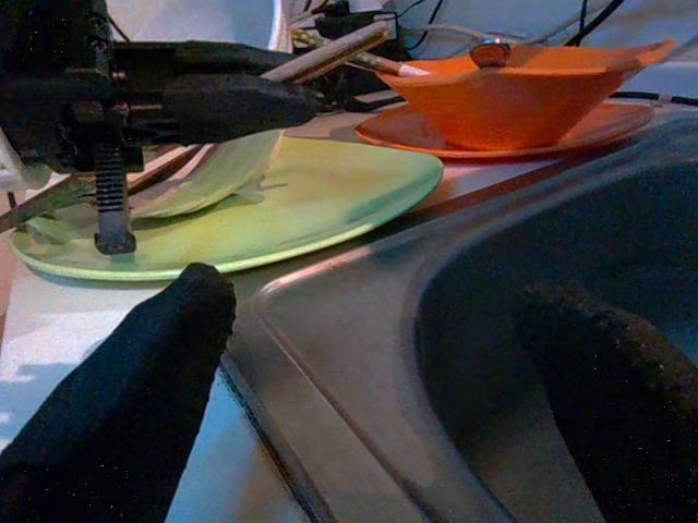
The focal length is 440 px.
### Which of these is closer to the viewer: point (x=659, y=89) or point (x=446, y=445)?
Point (x=446, y=445)

### Along the optical axis, what's the offset from point (x=343, y=330) to point (x=322, y=242), in centimetres?
3.5 cm

### Figure out whether point (x=123, y=102) or point (x=331, y=98) is nearer the camera.
Point (x=123, y=102)

### Where along the depth axis is point (x=578, y=411), counting from the camera, in centimetres?
7.8 cm

